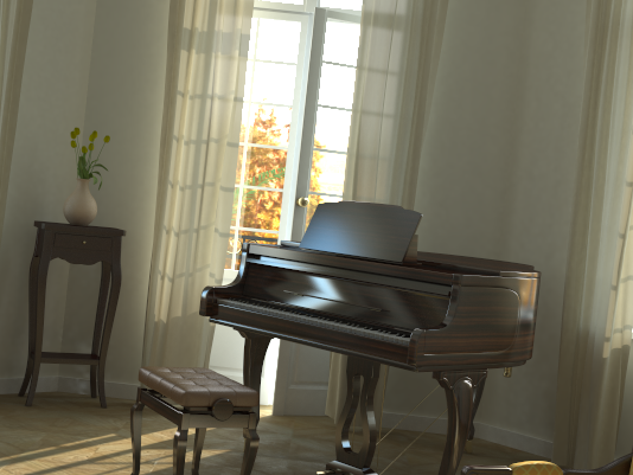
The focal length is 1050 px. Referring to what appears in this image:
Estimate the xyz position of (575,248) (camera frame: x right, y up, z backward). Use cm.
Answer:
(153, -6, -624)

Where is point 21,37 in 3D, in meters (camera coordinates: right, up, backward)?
(-1.79, 1.22, -6.34)

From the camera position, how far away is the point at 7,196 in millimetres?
6570

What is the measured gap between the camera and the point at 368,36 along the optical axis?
6690 millimetres

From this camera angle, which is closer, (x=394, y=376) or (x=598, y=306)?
(x=598, y=306)

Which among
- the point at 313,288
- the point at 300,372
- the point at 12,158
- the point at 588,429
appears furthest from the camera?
the point at 300,372

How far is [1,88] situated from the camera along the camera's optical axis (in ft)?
20.6

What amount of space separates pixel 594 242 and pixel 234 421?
8.92ft

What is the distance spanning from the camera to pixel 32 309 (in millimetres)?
6606

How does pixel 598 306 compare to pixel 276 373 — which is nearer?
pixel 598 306

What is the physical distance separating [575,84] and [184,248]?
8.75ft

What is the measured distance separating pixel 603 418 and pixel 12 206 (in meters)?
3.81

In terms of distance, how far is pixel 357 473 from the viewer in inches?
210

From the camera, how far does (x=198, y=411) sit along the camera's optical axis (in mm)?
4616

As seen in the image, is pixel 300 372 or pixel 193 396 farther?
pixel 300 372

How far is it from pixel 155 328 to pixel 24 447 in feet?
4.84

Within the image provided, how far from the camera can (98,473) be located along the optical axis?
5.07 m

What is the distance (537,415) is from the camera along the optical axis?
6.61 m

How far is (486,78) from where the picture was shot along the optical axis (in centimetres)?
686

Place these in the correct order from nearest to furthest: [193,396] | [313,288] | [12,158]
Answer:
[193,396] < [313,288] < [12,158]

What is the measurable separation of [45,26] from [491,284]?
11.4 feet

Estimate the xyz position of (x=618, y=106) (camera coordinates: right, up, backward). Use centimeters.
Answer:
(176, 77, -615)

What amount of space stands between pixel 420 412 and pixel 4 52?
3.47 metres
